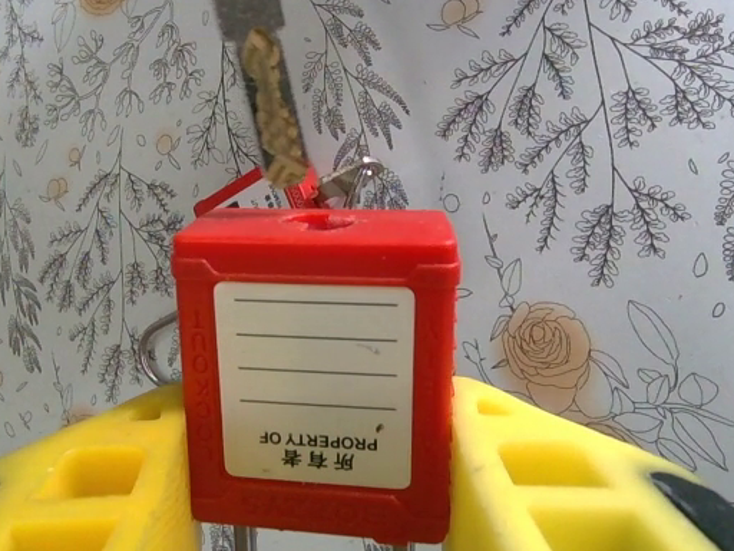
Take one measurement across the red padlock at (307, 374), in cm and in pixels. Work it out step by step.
Physical size: about 3.6 cm
Opposite edges: (184, 372), (450, 378)
Size in the image = sqrt((450 - 184)^2 + (378 - 372)^2) = 266 px
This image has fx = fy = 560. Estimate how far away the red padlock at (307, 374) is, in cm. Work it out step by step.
Distance from the camera = focal length * physical size / size in the image = 560 * 3.6 / 266 = 7.6 cm
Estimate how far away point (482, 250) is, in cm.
18.7
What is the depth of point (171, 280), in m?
0.239
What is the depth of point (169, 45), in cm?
25.3
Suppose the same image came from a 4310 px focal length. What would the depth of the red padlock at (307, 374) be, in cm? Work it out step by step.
Distance from the camera = focal length * physical size / size in the image = 4310 * 3.6 / 266 = 58.3 cm
